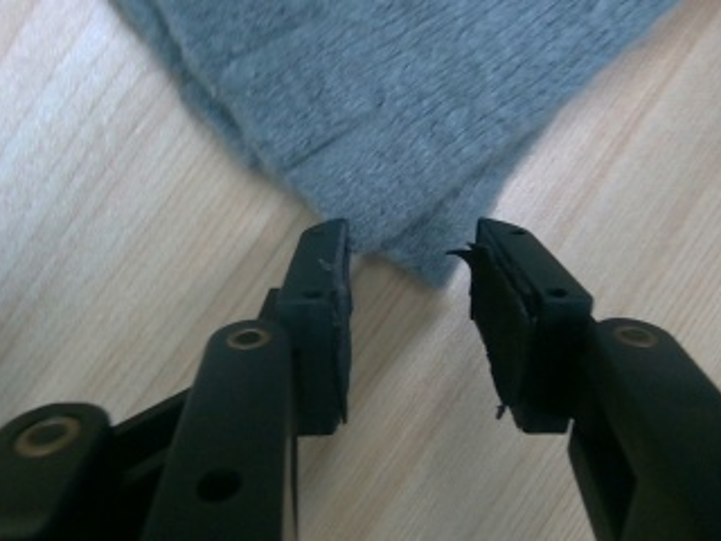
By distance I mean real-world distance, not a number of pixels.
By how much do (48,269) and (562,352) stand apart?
103 millimetres

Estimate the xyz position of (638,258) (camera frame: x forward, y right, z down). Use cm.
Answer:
(12.8, 7.5, -0.3)

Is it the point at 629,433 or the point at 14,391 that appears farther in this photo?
the point at 14,391

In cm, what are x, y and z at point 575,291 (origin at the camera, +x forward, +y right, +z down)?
(7.6, 3.4, 0.3)

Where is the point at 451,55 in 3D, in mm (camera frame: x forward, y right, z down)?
(108, 20, -48)

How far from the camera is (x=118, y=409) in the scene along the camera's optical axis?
0.361ft

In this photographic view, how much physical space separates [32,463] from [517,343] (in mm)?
68

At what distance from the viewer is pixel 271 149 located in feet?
0.348

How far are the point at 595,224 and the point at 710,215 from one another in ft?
0.118

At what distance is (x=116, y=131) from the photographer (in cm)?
10.5

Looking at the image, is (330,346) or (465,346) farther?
(465,346)

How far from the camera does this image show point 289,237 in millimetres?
113

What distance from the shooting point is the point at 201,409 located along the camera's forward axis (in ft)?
0.200

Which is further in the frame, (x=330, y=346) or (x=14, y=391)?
(x=14, y=391)

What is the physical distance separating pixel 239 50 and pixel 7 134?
50 mm

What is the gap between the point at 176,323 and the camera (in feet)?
0.363

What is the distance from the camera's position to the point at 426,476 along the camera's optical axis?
0.405 ft

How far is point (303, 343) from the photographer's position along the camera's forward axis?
0.252 ft

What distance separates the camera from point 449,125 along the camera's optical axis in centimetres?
11.0

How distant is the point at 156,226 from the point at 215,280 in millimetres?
17

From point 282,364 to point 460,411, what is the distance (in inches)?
2.73
